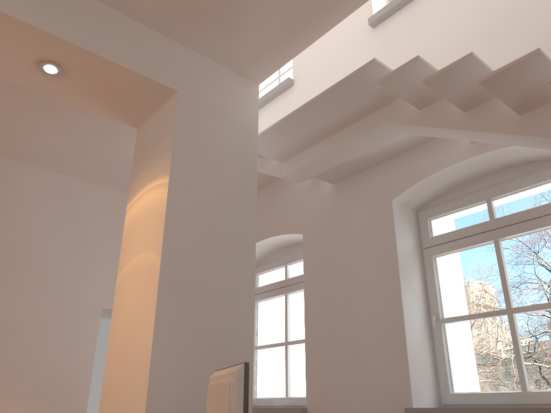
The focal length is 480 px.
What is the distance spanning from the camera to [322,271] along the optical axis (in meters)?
4.47

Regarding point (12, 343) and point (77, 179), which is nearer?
point (12, 343)

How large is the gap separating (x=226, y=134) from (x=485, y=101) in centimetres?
171

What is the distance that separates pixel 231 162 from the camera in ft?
11.1

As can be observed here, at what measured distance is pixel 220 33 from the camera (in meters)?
3.31

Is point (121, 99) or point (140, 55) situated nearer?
point (140, 55)

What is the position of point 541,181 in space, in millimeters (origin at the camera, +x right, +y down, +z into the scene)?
(1924, -181, 3458)

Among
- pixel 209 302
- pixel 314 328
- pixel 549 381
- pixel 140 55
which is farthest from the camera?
pixel 549 381

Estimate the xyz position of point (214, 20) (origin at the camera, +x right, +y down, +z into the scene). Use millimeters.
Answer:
(-407, -1250, 3208)

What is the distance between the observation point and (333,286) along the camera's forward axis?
4.32 m

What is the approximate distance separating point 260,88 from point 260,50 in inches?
151

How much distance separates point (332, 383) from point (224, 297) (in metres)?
1.60

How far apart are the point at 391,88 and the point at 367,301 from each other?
5.97ft

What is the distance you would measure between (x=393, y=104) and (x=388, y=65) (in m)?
1.27

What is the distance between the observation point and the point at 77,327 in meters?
4.91

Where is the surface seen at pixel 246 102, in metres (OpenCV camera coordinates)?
(-0.23, -0.80, 3.67)

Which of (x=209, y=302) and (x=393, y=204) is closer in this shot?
(x=209, y=302)

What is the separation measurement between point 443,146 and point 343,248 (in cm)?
125

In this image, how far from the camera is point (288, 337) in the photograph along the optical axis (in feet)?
16.8

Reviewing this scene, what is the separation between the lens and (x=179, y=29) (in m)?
3.29

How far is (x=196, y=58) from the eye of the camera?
11.4ft

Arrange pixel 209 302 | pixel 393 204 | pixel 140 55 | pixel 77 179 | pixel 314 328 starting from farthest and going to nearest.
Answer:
pixel 77 179 → pixel 314 328 → pixel 393 204 → pixel 140 55 → pixel 209 302

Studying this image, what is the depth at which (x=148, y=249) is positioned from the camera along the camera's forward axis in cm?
296
